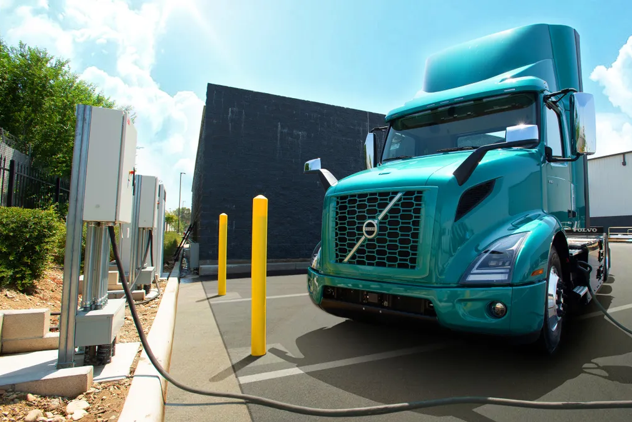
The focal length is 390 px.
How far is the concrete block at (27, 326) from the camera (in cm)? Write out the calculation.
Edge pixels: (2, 325), (49, 323)
True size ≈ 39.0 cm
Size in pixels = √((49 − 2)² + (325 − 323)²) = 47 px
Distance from the camera = focal length × true size ÷ size in pixels = 390 × 39.0 ÷ 47 = 323.6 cm
